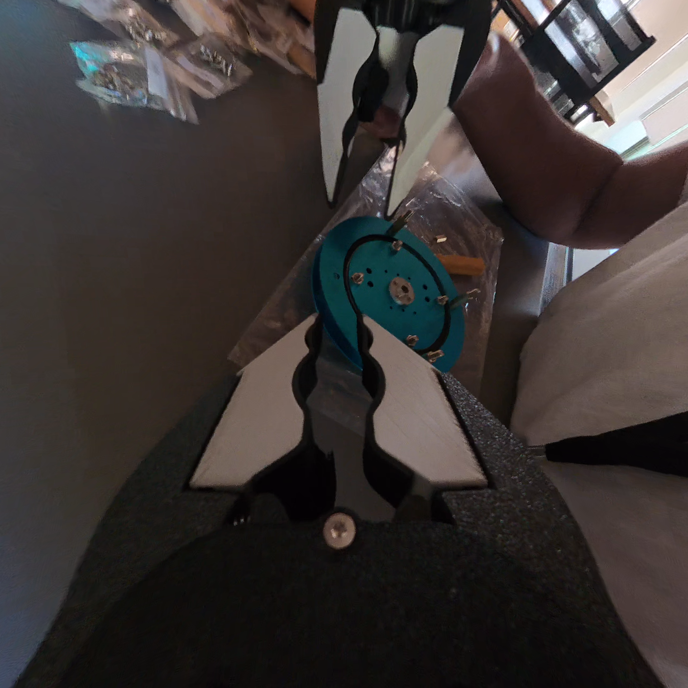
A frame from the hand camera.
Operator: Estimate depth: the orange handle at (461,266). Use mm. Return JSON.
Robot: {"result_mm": 265}
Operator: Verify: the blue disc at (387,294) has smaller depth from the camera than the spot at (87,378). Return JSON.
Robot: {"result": false}
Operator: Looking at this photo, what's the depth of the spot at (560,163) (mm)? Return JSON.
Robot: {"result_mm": 319}
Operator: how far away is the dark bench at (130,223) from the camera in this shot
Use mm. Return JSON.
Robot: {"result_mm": 146}
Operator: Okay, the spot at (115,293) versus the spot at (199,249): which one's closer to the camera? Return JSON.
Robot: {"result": "spot at (115,293)"}
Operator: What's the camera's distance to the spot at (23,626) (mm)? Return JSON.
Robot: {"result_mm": 90}
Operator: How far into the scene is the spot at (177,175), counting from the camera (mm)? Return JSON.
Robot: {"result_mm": 168}
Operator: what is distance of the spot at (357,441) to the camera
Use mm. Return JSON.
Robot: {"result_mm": 168}
